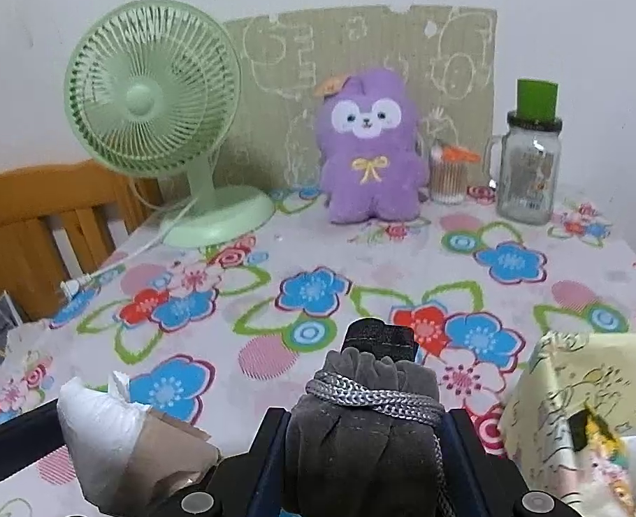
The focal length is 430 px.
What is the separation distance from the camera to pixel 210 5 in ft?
1.856

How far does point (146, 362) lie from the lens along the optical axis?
1.217 ft

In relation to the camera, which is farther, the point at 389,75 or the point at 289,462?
the point at 389,75

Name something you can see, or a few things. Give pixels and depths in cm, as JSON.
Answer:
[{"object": "grey drawstring pouch", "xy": [364, 447], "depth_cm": 10.0}]

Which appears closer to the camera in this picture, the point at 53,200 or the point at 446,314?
the point at 446,314

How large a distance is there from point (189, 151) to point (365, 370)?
1.417 feet

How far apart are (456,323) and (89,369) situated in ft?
1.160

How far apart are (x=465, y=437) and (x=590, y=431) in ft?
0.504

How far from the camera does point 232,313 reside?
0.422m

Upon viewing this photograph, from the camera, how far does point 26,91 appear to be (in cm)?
65.1

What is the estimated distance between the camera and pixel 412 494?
0.094 m

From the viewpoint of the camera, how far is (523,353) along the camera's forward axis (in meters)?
0.322

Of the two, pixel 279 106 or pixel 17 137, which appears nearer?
pixel 279 106

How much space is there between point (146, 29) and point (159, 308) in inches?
12.01

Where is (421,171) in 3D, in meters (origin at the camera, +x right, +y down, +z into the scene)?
(0.133, -0.116, 0.547)

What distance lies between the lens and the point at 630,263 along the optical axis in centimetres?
41.5

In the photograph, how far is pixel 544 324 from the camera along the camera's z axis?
1.139ft

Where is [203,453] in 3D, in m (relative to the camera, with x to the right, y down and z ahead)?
(-0.035, 0.056, 0.115)
